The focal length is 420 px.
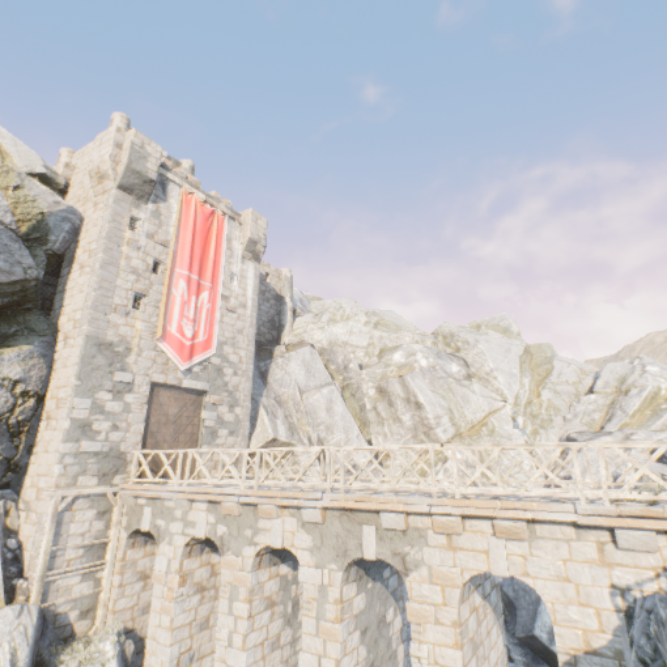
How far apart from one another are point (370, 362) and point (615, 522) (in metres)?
23.7

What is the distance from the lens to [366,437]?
27630mm

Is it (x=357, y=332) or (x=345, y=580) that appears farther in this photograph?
(x=357, y=332)

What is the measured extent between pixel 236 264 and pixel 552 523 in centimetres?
1918

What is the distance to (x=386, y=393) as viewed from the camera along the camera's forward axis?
29.3 m

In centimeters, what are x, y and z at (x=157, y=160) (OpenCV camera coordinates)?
(-810, -805, 1902)

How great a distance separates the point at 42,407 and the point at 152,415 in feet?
12.6

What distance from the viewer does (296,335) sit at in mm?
30530

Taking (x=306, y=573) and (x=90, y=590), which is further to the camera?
(x=90, y=590)

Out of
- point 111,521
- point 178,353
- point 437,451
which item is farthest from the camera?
point 437,451

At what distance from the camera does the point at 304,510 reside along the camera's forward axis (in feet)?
38.6

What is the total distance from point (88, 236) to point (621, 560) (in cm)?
2044

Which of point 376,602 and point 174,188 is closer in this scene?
point 376,602

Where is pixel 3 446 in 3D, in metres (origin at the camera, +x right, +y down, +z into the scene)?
(-11.11, 3.75, 14.70)

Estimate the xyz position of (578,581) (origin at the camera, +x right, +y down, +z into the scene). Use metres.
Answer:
(4.79, 4.80, 8.38)

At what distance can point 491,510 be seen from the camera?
924 cm

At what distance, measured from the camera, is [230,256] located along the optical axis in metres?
23.0

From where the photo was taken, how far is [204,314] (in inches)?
815

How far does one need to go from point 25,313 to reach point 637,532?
2000cm

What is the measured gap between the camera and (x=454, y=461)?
990 centimetres

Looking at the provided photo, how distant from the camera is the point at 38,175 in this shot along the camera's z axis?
1844cm

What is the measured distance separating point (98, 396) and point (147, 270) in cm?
570

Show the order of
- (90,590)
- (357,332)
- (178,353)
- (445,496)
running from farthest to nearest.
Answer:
(357,332)
(178,353)
(90,590)
(445,496)
